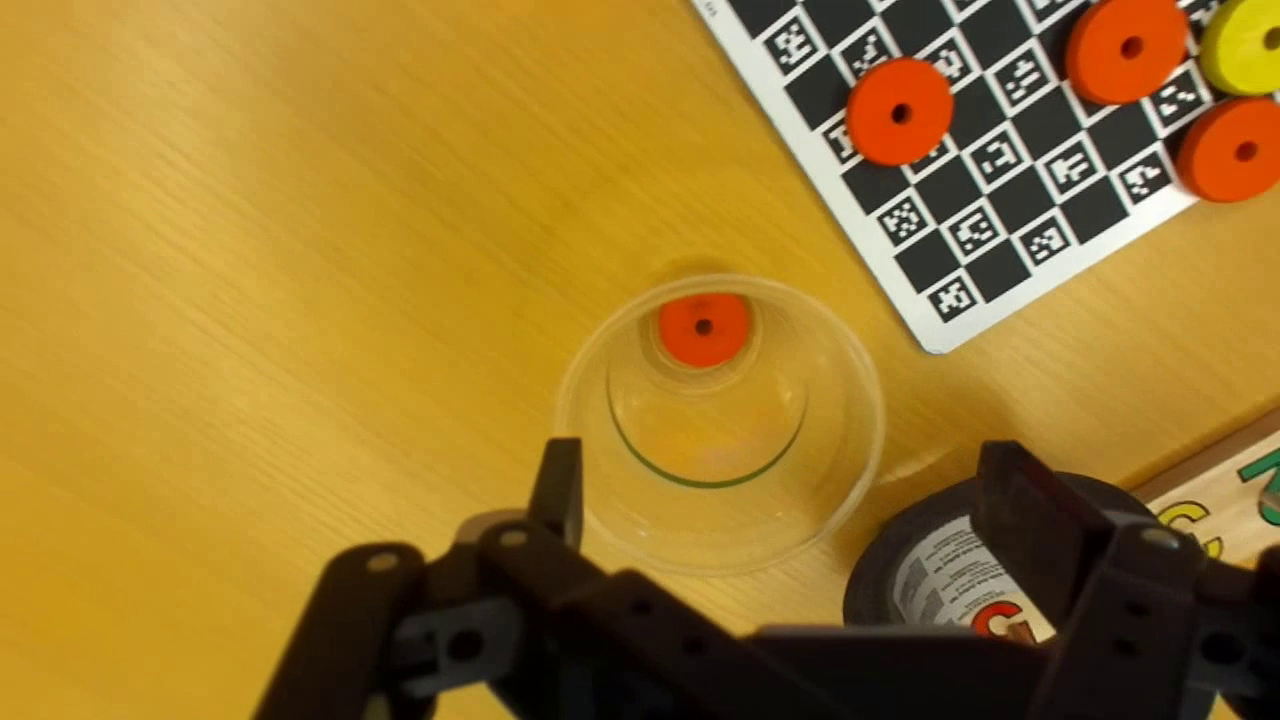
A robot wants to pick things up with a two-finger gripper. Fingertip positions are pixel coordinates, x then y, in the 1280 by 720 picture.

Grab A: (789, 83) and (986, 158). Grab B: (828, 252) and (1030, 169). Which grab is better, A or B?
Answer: A

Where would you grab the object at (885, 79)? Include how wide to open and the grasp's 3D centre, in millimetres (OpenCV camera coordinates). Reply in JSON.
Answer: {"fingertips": [[866, 188], [924, 28]], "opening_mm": 58, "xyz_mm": [93, -94, 273]}

